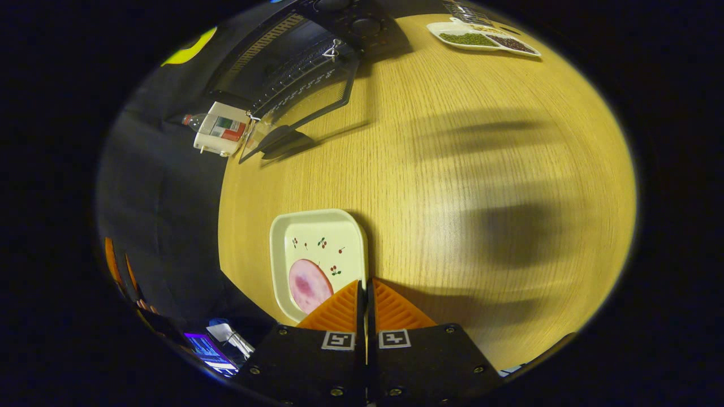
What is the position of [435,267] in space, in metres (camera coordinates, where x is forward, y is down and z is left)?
(0.119, 0.050, -0.053)

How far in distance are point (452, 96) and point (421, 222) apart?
0.133 m

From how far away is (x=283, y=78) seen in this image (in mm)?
183

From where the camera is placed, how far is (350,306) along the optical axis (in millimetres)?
99

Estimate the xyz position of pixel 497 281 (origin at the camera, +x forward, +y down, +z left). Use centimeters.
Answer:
(9.1, 5.9, -9.3)

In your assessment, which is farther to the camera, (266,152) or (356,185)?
(266,152)

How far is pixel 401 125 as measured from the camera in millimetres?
150

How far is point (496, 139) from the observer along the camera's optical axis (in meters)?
0.101

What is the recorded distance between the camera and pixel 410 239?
0.440ft

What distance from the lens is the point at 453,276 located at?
11.0 centimetres

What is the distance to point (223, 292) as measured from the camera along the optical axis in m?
0.641

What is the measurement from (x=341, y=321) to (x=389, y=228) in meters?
0.089

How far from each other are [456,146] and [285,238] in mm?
217

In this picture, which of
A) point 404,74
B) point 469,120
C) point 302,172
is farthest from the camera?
point 302,172

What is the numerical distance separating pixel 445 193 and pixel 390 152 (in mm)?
65

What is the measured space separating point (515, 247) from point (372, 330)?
10.8cm

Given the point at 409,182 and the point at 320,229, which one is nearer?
the point at 409,182

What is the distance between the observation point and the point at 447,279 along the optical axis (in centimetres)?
11.2

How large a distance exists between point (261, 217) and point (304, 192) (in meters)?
0.128

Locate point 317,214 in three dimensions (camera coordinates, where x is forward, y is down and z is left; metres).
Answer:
(0.167, 0.008, 0.044)

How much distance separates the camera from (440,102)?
0.423ft

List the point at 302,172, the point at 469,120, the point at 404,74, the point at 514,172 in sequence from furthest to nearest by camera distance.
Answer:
the point at 302,172 → the point at 404,74 → the point at 469,120 → the point at 514,172

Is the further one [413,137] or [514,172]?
[413,137]
